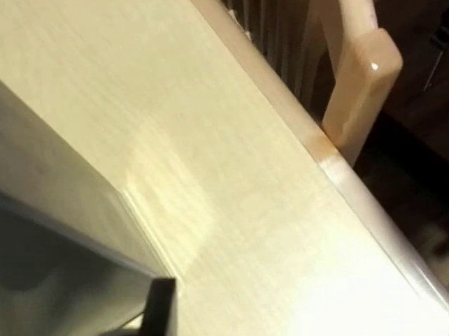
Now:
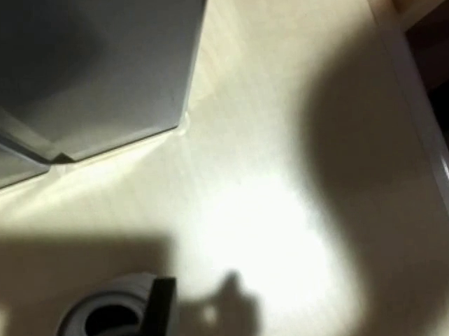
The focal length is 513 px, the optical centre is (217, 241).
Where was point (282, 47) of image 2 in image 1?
[245, 204]
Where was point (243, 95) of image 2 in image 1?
[222, 251]
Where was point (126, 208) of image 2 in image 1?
out of view
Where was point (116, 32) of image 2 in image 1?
[38, 287]
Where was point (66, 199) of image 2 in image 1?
out of view
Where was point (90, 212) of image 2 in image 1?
out of view
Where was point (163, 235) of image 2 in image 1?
out of view
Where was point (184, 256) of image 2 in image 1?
out of view
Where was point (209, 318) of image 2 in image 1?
out of view
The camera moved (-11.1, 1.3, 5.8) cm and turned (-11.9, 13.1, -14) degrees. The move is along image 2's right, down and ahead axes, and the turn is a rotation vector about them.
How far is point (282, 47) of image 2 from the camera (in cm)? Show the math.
Same point in image 1: (245, 204)
Lens distortion: small
Corrected for the turn = (245, 204) rotated by (11.9, -13.1, 14) degrees = (149, 87)
Shift in x = 149 - 282 = -133 px
Pixels from centre = 149 - 217 = -68 px
Depth = (focal length · move right - pixels from centre · move ahead) / shift = (513 · (-11.1) - (-68) · 5.8) / (-133) = (-5694.3 - (-394.4)) / (-133) = -5299.9 / (-133) = 39.8 cm
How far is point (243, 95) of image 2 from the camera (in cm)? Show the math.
Same point in image 1: (222, 251)
Lens distortion: small
Corrected for the turn = (222, 251) rotated by (11.9, -13.1, 14) degrees = (113, 129)
Shift in x = 113 - 243 = -130 px
Pixels from centre = 113 - 217 = -104 px
Depth = (focal length · move right - pixels from centre · move ahead) / shift = (513 · (-11.1) - (-104) · 5.8) / (-130) = (-5694.3 - (-603.2)) / (-130) = -5091.1 / (-130) = 39.2 cm
